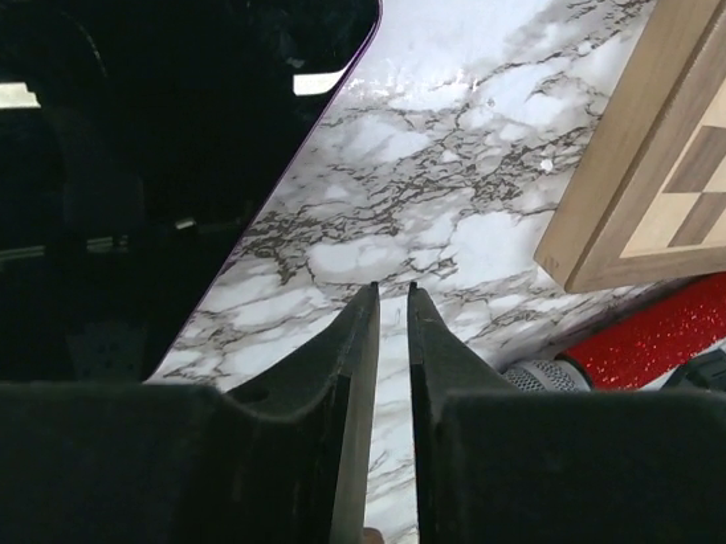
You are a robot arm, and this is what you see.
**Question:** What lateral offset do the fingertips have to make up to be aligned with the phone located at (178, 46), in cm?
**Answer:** 5 cm left.

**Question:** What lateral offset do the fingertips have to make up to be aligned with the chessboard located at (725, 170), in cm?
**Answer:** 14 cm right.

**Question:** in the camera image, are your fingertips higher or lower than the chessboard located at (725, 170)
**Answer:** In the camera image, the fingertips appear lower than the chessboard located at (725, 170).

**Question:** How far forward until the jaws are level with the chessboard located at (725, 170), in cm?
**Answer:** That'd be 9 cm.

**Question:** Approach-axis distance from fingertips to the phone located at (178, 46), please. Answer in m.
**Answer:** The phone located at (178, 46): 0.02 m.

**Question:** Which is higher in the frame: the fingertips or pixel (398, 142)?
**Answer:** Pixel (398, 142) is higher in the frame.

